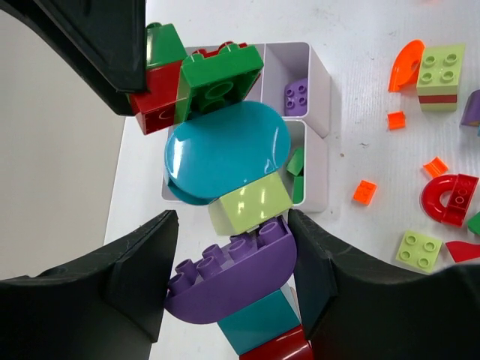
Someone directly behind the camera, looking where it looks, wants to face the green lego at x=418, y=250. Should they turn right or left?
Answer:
right
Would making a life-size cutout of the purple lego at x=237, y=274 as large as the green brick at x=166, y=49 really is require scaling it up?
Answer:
no
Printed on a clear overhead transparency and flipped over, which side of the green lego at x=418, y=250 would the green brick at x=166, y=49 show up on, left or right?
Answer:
right
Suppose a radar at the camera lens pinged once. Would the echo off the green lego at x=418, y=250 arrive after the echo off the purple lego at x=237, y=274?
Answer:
yes
